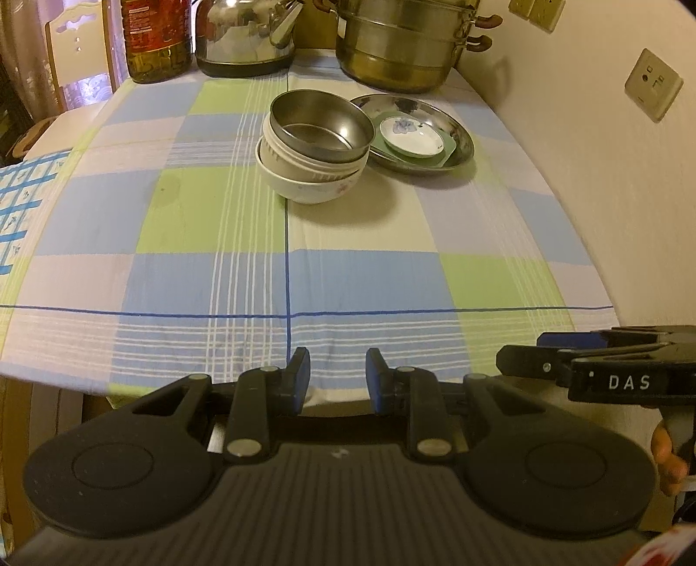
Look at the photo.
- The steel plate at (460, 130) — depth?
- The camera is 48.3 centimetres from the steel plate at (460, 130).
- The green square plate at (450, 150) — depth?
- The camera is 47.7 centimetres from the green square plate at (450, 150).
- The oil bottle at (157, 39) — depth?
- The camera is 44.9 centimetres from the oil bottle at (157, 39).
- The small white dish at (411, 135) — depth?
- The camera is 49.4 centimetres from the small white dish at (411, 135).
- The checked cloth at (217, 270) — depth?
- The camera is 32.5 centimetres from the checked cloth at (217, 270).
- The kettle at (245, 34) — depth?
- The camera is 49.2 centimetres from the kettle at (245, 34).
